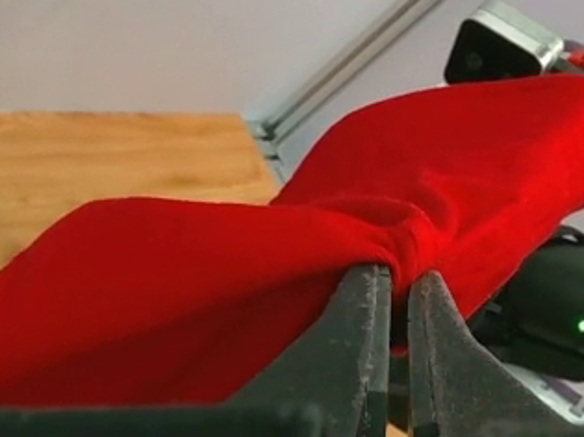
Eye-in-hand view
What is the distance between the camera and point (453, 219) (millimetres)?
I'd estimate 148mm.
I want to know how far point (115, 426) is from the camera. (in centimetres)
About 3.6cm.
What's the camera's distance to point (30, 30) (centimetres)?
It's 68.7cm away.
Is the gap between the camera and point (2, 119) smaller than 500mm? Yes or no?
No.
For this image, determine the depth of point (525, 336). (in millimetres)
Around 411mm.
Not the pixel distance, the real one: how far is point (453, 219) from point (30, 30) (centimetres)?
That's roughly 61.1cm.
